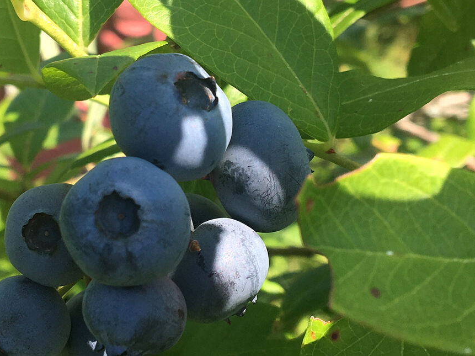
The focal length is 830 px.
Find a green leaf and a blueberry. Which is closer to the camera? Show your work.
Green leaf: pixel (227, 1), depth ~ 12.4 cm
Blueberry: pixel (126, 222), depth ~ 9.4 cm
Compare the depths: 9.4 < 12.4
Closer: blueberry
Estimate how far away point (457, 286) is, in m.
0.095
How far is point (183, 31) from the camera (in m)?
0.118
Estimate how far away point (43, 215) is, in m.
0.108
